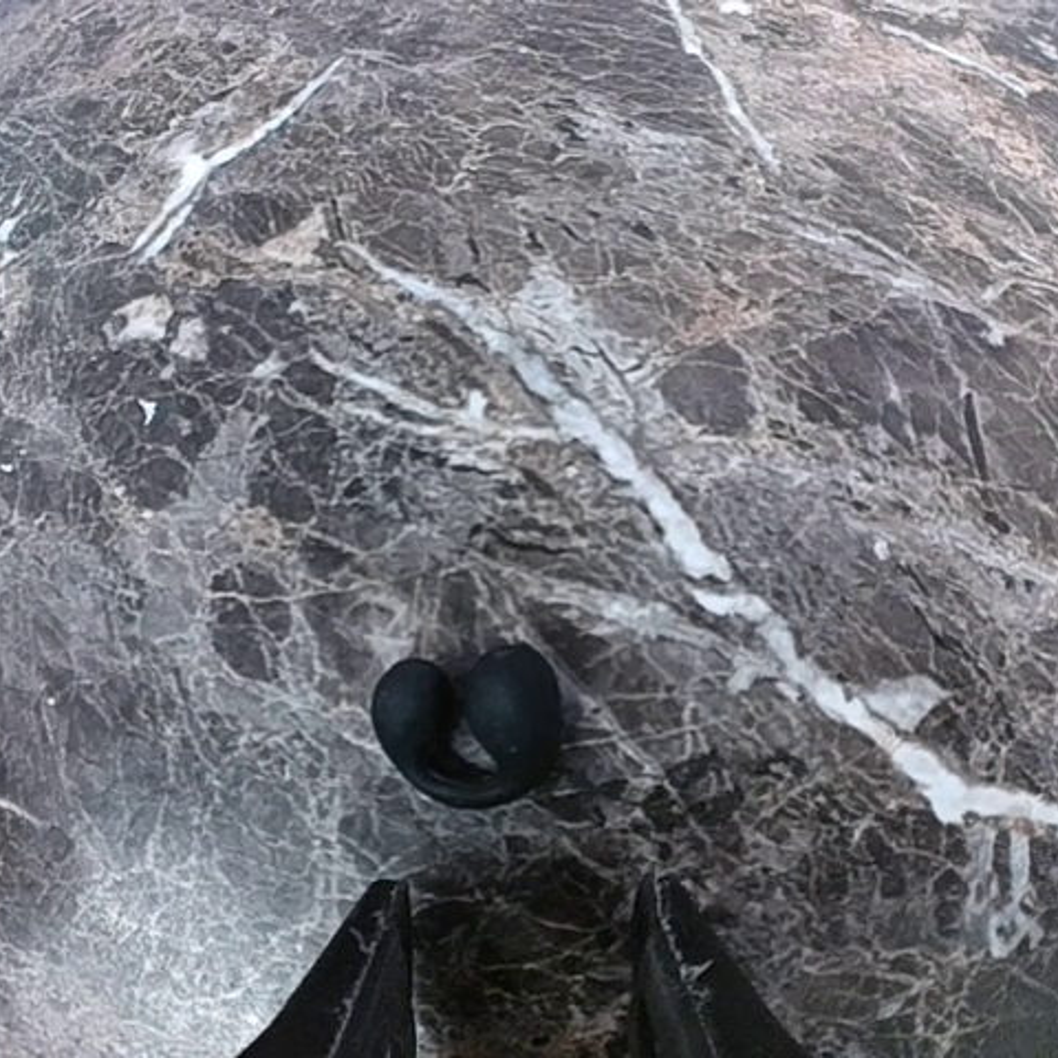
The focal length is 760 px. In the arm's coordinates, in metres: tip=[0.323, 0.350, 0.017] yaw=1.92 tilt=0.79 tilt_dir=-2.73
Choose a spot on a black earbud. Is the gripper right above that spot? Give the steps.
Black earbud: at (503, 699)
Where the gripper would land: (523, 908)
Gap right in the image ≈ -0.001 m
Gap up in the image ≈ 0.029 m
Image right, in the arm's axes = (cos(yaw), sin(yaw)) = (cos(1.92), sin(1.92)) = (-0.342, 0.940)
Image up, in the arm's axes = (-sin(yaw), cos(yaw)) = (-0.940, -0.342)
Move = gap right × image right + gap up × image up = -0.001 × (-0.342, 0.940) + 0.029 × (-0.940, -0.342) = (-0.027, -0.011) m
Target = tip + move = (0.323, 0.350) + (-0.027, -0.011) = (0.296, 0.339) m
Distance to move = √((-0.027)² + (-0.011)²) = 0.029 m
Lined up (within 0.02 m)? 0.029 ≥ 0.02, so no
